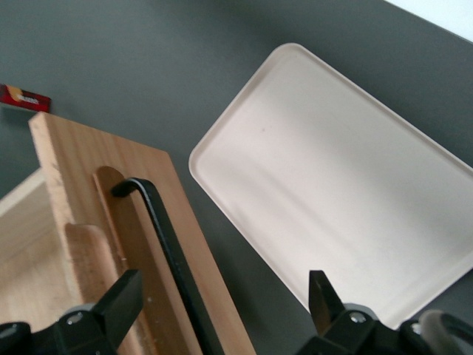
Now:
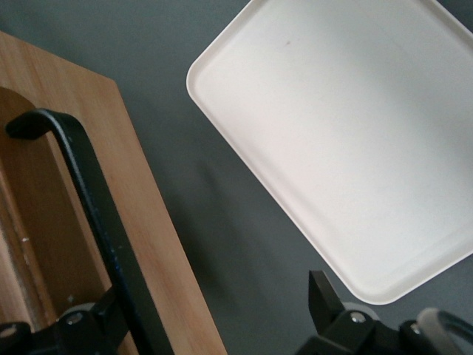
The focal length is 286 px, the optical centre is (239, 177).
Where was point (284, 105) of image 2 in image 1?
[264, 178]
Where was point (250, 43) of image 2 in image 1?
[234, 132]
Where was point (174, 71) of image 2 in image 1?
[180, 157]
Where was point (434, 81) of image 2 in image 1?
[380, 152]
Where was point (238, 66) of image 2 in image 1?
[227, 150]
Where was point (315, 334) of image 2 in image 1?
on the gripper
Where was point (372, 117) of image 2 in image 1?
[334, 183]
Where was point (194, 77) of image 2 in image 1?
[195, 160]
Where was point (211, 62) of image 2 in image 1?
[207, 148]
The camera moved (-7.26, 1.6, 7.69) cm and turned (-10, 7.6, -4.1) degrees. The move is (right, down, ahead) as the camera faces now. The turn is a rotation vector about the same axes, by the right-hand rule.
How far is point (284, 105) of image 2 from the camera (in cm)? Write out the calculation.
In image 1: (264, 178)
Lens distortion: small
With the camera's turn undone = (264, 178) rotated by (10, -7.6, 4.1) degrees = (228, 128)
Disparity in x = 228 - 284 = -56 px
Pixels from centre = 228 - 239 = -11 px
Depth = (focal length * move right - pixels from centre * move ahead) / disparity = (286 * (-7.26) - (-11) * 7.69) / (-56) = (-2076.36 - (-84.59)) / (-56) = -1991.77 / (-56) = 35.6 cm
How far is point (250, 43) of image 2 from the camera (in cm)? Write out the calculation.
In image 1: (234, 132)
Lens distortion: small
With the camera's turn undone = (234, 132) rotated by (10, -7.6, 4.1) degrees = (200, 76)
Disparity in x = 200 - 250 = -50 px
Pixels from centre = 200 - 239 = -39 px
Depth = (focal length * move right - pixels from centre * move ahead) / disparity = (286 * (-7.26) - (-39) * 7.69) / (-50) = (-2076.36 - (-299.91)) / (-50) = -1776.45 / (-50) = 35.5 cm
